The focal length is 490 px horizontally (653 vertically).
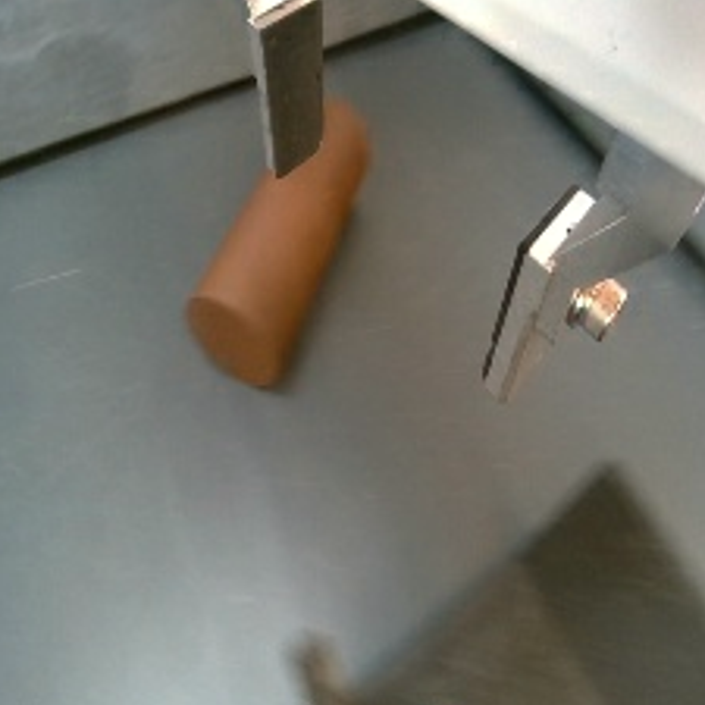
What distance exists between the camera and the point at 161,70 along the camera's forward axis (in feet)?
0.916

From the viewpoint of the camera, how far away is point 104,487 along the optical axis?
0.612 ft

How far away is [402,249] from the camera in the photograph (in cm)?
24.2

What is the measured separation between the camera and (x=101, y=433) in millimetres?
196

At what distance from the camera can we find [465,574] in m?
0.172

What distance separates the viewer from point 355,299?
22.8cm

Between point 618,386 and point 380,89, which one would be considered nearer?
point 618,386

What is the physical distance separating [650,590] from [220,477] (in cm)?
14.5

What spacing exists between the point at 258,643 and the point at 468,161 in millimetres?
211

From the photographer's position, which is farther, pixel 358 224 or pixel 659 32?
pixel 358 224

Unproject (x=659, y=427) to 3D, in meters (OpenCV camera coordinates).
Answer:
(0.126, 0.023, 0.198)

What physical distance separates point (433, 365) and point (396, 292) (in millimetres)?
34

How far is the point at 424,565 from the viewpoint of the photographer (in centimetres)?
17.4

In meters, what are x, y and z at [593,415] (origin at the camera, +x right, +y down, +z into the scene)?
(0.100, 0.019, 0.201)

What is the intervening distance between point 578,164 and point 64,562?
284mm

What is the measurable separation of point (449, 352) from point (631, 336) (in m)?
0.084

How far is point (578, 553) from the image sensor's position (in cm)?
15.4

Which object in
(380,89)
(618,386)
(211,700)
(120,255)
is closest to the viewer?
(211,700)

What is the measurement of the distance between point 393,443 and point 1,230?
0.214 m

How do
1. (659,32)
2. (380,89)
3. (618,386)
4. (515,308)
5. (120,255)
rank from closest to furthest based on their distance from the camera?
1. (659,32)
2. (515,308)
3. (618,386)
4. (120,255)
5. (380,89)

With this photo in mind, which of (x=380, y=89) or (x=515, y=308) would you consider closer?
(x=515, y=308)

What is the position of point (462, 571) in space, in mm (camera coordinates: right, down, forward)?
(39, 58, 173)

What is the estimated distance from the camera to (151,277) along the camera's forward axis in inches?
9.19
